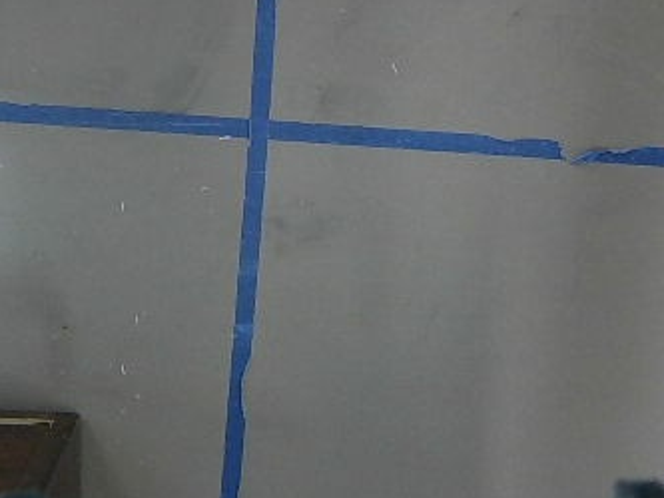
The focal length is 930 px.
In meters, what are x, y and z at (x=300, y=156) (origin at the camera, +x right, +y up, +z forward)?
(-0.016, 0.047, 0.464)

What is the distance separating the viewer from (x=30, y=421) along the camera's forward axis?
466 millimetres

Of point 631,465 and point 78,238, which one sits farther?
point 631,465

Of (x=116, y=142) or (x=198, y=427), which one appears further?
(x=198, y=427)

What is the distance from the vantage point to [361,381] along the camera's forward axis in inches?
19.30

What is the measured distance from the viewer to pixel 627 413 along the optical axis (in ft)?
1.66

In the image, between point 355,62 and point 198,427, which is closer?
point 355,62

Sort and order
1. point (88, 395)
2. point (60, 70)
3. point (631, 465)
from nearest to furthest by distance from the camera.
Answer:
point (60, 70) < point (88, 395) < point (631, 465)

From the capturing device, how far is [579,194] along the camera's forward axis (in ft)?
1.58

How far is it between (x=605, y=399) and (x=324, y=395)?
14.7 cm

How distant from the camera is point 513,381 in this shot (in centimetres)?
49.8

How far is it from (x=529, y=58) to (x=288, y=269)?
16.1 centimetres

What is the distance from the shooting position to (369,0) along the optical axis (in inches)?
17.80

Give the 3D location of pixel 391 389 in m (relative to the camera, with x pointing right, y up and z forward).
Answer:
(0.030, -0.072, 0.493)

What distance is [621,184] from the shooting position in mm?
483

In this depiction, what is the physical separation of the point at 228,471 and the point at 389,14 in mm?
249

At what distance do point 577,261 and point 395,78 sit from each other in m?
0.13

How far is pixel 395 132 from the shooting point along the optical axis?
1.531 ft

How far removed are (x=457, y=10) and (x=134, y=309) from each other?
0.22 metres

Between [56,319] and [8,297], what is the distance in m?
0.03

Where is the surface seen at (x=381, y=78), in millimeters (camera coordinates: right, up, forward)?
(25, 85, 460)

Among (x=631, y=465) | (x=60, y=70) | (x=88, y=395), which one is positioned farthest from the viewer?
(x=631, y=465)

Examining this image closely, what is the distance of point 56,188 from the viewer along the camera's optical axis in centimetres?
45.6
